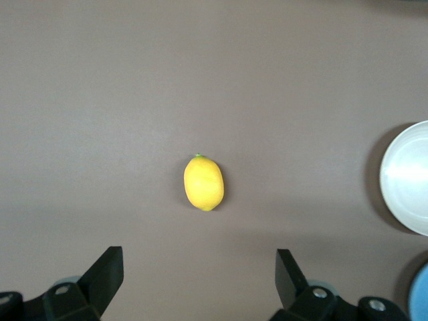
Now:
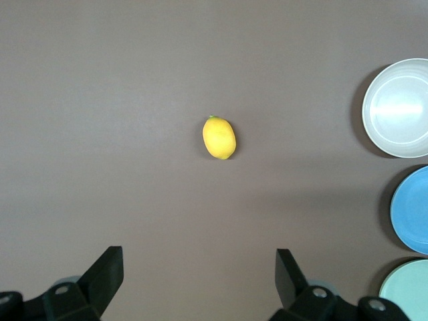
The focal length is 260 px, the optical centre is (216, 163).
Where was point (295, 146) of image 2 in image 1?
[296, 204]
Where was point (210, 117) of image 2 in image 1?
[197, 156]
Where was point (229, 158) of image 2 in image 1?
[213, 210]
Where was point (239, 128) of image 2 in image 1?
[230, 174]
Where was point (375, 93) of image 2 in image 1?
[396, 153]
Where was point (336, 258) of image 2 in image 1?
out of view
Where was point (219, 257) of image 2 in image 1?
out of view
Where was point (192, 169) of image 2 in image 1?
[165, 217]
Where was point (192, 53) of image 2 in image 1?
[186, 79]
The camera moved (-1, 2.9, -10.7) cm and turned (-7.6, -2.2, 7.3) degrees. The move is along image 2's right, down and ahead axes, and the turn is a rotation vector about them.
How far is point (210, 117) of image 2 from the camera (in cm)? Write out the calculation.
In image 1: (197, 156)
Lens distortion: small
Without the rotation = (197, 156) rotated by (7.6, 2.2, -7.3) degrees = (204, 123)
Disparity in x = 204 - 210 = -6 px, too small to triangulate
Depth by eye ≈ 53.1 cm
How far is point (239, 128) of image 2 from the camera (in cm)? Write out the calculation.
In image 1: (230, 174)
Lens distortion: small
Without the rotation = (230, 174) rotated by (7.6, 2.2, -7.3) degrees = (239, 137)
Disparity in y = 137 - 128 = 9 px, too small to triangulate
Depth by eye ≈ 55.8 cm
